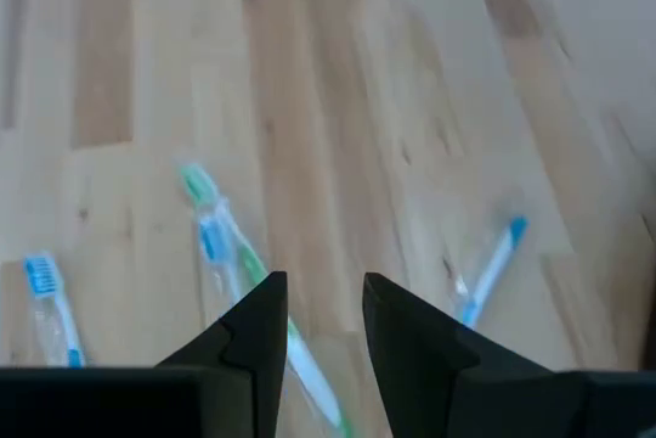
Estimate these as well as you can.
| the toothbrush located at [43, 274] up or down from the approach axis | Down. |
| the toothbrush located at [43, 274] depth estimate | 0.235 metres. |
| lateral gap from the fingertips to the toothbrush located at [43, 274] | Left by 0.158 metres. |
